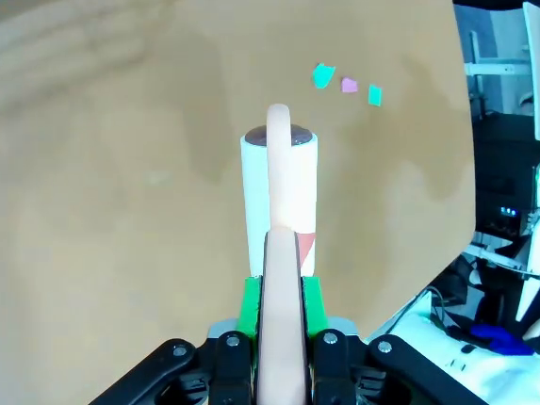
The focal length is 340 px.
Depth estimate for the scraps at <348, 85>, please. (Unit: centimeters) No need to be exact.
About 41 centimeters.
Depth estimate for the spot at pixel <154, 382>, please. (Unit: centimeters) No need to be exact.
About 9 centimeters.
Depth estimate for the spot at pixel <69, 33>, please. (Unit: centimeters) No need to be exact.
About 24 centimeters.
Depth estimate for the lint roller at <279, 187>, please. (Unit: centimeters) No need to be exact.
About 14 centimeters.
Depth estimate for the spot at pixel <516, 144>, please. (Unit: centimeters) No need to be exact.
About 135 centimeters.
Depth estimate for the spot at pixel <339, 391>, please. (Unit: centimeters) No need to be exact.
About 8 centimeters.
